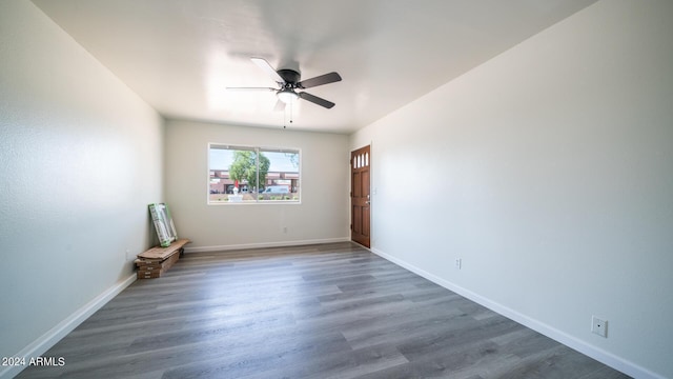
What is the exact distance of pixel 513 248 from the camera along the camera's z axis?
7.84 feet

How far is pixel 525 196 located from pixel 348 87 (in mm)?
2323

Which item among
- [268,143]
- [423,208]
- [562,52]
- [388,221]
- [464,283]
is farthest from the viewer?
[268,143]

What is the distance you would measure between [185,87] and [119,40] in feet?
3.33

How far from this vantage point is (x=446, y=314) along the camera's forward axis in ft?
8.18

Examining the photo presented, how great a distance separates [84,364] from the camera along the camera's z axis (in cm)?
173

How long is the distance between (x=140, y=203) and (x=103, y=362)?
2538mm

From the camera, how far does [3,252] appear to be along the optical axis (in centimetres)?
159

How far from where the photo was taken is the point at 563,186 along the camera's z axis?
2020mm

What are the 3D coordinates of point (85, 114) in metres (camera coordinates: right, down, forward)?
(-2.43, -0.73, 2.42)

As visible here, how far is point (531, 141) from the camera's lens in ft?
7.38

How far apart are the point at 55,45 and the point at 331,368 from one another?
3.31 meters

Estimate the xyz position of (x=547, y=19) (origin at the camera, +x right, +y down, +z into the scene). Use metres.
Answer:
(1.68, -1.35, 1.98)

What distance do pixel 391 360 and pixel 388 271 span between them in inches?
81.1

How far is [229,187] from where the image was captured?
5.25 meters

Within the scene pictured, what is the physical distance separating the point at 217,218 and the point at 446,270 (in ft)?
14.2

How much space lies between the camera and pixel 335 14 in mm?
1926

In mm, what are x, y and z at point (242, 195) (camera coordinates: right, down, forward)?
(-2016, 124, 5332)

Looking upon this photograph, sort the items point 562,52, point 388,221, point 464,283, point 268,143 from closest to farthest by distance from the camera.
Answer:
1. point 562,52
2. point 464,283
3. point 388,221
4. point 268,143

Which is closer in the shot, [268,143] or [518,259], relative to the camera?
[518,259]

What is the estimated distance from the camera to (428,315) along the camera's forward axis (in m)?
2.47

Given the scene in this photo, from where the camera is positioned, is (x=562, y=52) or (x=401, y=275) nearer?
(x=562, y=52)

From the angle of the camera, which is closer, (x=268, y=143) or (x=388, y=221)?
(x=388, y=221)
